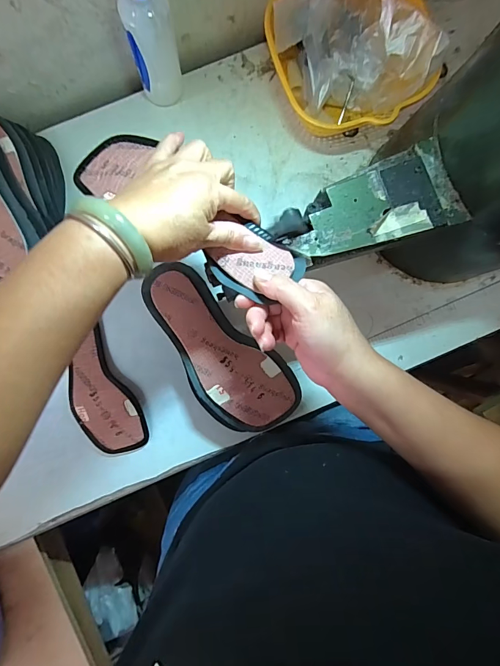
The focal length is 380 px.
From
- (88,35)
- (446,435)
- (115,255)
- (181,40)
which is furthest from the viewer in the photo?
(181,40)

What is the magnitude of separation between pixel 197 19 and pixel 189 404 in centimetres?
51.8

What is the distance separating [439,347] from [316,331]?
32.2cm

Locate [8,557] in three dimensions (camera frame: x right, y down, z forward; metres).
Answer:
(-0.370, 0.343, 0.577)

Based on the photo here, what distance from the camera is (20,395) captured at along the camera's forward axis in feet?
0.701

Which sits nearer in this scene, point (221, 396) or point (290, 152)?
point (221, 396)

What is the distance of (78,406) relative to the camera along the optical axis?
1.671ft

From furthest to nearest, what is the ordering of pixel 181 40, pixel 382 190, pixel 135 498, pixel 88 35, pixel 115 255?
pixel 135 498 → pixel 181 40 → pixel 88 35 → pixel 382 190 → pixel 115 255

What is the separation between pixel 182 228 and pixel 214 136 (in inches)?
12.95

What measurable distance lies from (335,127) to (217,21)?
0.737 ft

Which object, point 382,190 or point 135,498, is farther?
point 135,498

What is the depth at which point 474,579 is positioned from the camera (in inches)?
11.21

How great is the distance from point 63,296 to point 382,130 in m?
0.522

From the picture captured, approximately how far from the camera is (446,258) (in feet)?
1.728

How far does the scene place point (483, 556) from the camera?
287 millimetres

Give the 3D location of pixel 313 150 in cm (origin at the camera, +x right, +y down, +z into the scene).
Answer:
(9.2, -26.8, 54.7)

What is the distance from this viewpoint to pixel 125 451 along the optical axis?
53.0 centimetres

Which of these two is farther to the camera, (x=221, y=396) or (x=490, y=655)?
(x=221, y=396)

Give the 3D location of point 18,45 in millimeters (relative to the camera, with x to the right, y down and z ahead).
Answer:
(-265, -329, 420)

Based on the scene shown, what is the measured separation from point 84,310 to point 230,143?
0.406 meters

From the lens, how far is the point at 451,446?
11.83 inches

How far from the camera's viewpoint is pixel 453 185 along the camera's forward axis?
14.30 inches

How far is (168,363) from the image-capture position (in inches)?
21.30
